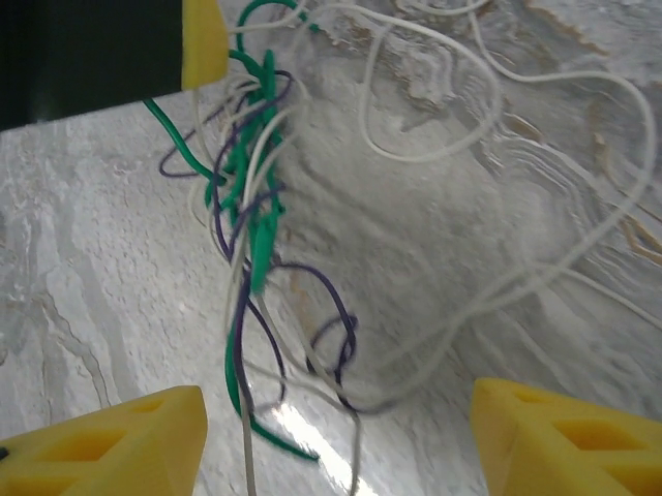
Query: Of the spot at (382, 472) and the spot at (59, 276), which lies nearer to the camera?
Result: The spot at (382, 472) is the nearer one.
